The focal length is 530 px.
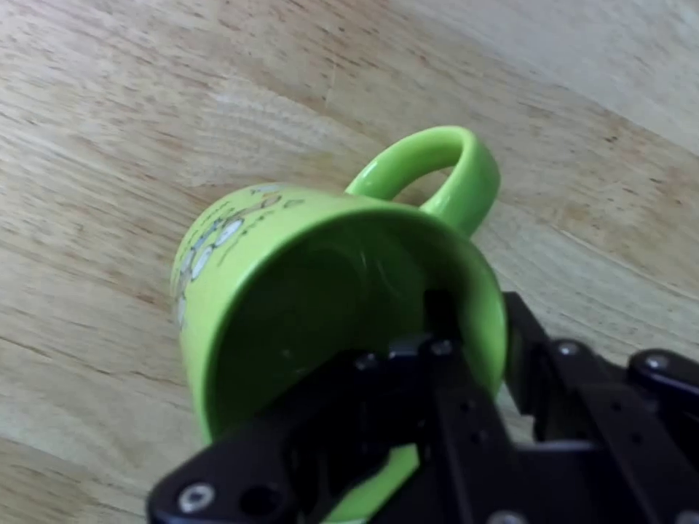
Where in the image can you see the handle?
(476, 189)

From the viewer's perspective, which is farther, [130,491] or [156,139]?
[130,491]

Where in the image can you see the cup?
(253, 270)

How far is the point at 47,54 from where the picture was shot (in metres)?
0.22

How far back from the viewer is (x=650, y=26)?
20.5 centimetres

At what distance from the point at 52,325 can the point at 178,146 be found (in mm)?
104

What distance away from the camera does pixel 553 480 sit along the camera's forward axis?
0.09 meters

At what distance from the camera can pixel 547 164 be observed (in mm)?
221

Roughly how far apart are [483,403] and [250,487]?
0.142 ft

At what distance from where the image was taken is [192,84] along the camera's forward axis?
0.22 metres

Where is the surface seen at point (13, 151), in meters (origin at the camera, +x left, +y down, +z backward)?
(0.140, -0.046, -0.232)

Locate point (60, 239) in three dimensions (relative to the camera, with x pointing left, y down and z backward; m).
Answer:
(0.126, -0.010, -0.241)

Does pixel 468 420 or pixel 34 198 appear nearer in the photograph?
pixel 468 420

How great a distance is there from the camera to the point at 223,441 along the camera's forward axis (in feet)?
0.32

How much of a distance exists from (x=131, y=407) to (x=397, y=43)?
206 millimetres

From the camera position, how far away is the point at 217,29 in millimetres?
215

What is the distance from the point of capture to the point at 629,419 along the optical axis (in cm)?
9.1

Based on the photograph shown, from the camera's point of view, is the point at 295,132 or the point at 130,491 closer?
the point at 295,132

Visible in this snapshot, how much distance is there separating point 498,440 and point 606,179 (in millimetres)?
171
